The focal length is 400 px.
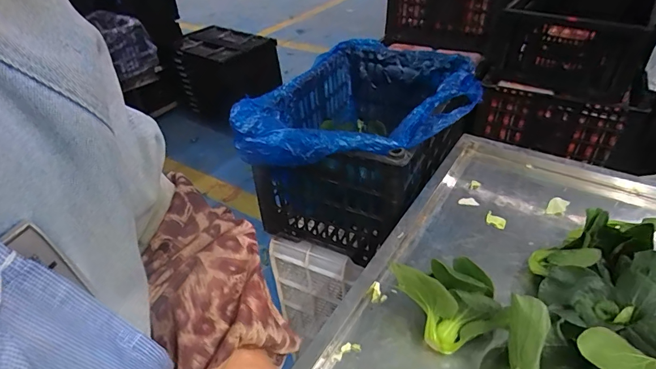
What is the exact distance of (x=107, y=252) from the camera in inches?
8.07

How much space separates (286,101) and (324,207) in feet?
0.77

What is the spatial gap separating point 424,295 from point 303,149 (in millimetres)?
334

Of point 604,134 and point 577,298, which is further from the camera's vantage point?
point 604,134

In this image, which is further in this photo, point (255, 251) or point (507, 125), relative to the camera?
point (507, 125)

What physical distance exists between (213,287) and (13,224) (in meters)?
0.16

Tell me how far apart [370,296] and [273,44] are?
1.82 metres

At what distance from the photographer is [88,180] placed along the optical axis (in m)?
0.19

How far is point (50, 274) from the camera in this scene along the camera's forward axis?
162 millimetres

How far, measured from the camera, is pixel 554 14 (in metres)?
1.14

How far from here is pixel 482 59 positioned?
1444 mm

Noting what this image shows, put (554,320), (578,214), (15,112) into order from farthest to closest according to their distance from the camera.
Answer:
(578,214)
(554,320)
(15,112)

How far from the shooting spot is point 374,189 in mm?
692

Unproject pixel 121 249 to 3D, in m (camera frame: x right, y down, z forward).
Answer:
(-0.109, 0.035, 0.210)

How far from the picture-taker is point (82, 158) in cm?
18.7

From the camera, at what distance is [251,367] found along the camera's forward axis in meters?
0.28

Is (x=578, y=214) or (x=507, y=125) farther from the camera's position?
(x=507, y=125)

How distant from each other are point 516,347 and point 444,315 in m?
0.08

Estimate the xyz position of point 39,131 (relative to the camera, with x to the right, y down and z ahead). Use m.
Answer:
(-0.130, -0.024, 0.178)

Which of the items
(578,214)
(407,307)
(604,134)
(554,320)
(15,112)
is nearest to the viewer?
(15,112)

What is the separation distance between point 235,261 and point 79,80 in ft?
0.60

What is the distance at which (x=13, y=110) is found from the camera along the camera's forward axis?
17.0cm

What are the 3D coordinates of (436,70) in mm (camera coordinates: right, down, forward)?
(260, -273, 946)
